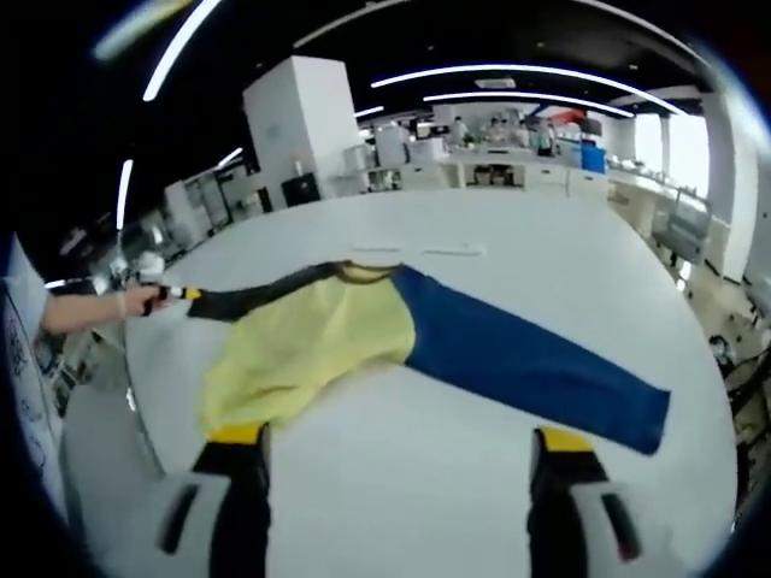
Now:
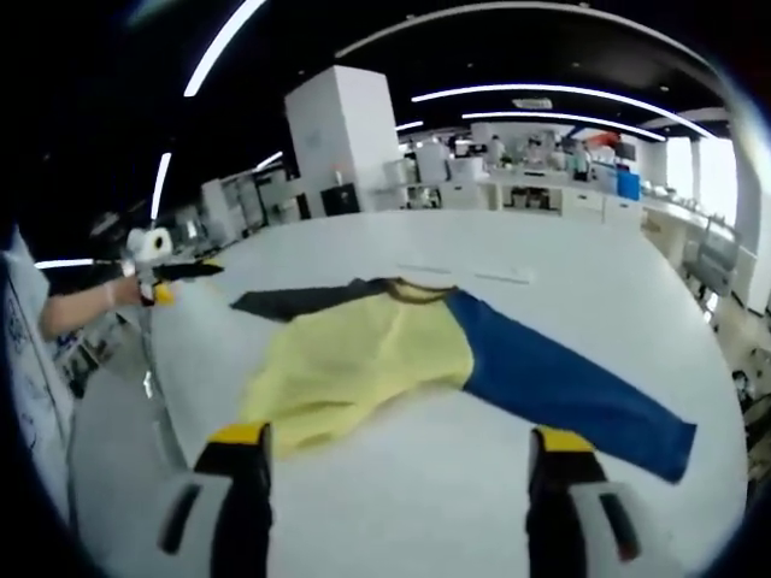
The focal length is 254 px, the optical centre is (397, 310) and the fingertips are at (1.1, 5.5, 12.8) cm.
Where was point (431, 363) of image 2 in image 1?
[375, 340]
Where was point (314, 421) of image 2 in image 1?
[262, 406]
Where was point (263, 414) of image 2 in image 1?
[219, 407]
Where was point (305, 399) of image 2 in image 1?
[255, 387]
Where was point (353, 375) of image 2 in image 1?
[300, 359]
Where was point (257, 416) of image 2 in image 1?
[213, 408]
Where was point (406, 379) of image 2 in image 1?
[350, 359]
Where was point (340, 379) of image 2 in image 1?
[288, 365]
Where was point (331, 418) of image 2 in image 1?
[278, 402]
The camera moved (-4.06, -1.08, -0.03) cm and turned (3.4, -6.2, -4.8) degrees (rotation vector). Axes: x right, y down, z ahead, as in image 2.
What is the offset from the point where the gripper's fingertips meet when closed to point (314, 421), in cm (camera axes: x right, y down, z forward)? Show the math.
In image 1: (262, 406)
Lens distortion: too large to triangulate
Depth: about 25.4 cm
Right of the camera: about -9.3 cm
Down from the camera: about 12.5 cm
Offset = (right, down, depth) - fingertips = (-9.3, 12.5, 25.4) - (1.1, 5.5, 12.8) = (-10.4, 7.0, 12.6) cm
Would the fingertips close on that exact spot? no
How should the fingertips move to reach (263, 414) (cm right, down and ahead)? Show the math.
In image 1: (219, 407)
Lens distortion: too large to triangulate
Depth: about 25.9 cm
Right of the camera: about -16.4 cm
Down from the camera: about 12.7 cm
Offset = (right, down, depth) - fingertips = (-16.4, 12.7, 25.9) - (1.1, 5.5, 12.8) = (-17.5, 7.2, 13.1) cm
Would the fingertips close on that exact spot? no
